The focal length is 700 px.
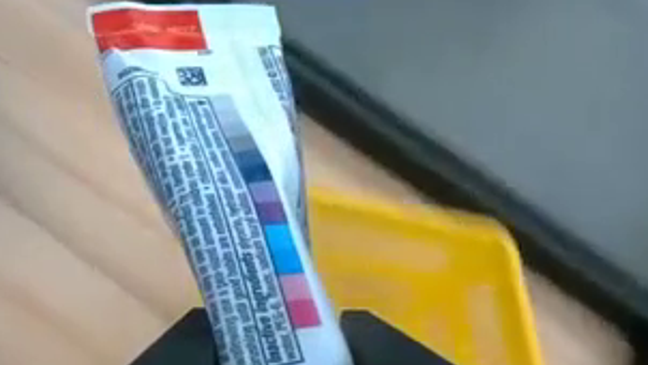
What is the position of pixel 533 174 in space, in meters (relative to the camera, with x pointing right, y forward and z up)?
(0.511, 1.824, 0.016)

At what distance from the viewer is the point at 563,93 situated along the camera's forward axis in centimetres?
209.1

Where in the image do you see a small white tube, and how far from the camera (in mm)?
(222, 194), 105 mm

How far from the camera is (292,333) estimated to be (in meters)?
0.09

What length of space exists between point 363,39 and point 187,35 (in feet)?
5.69

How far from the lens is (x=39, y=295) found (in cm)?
23.6

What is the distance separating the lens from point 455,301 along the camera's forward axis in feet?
0.91

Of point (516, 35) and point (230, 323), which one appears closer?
point (230, 323)

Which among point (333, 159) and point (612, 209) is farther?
point (612, 209)

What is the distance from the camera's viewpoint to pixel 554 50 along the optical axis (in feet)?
7.20

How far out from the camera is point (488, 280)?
0.881ft

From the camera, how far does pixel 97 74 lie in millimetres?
303

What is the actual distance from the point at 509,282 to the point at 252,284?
0.18 m

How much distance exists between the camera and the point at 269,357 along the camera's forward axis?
0.09 m

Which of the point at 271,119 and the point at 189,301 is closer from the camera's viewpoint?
the point at 271,119

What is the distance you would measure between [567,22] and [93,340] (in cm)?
230.8

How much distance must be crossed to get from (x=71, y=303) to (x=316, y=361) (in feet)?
0.57

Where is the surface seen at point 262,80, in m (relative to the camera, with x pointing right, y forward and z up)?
(-0.011, 0.125, 0.018)
